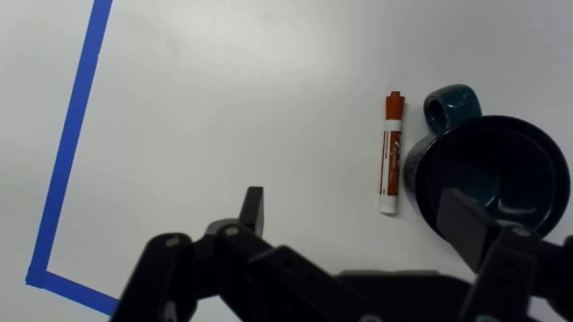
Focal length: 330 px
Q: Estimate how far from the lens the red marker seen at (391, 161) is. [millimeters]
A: ~325 millimeters
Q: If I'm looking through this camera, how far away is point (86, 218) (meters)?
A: ~0.401 meters
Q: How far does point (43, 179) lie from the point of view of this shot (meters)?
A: ~0.409 meters
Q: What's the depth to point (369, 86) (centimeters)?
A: ~33.7 centimeters
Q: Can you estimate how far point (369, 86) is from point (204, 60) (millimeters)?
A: ~183 millimeters
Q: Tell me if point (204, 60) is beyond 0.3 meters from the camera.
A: yep
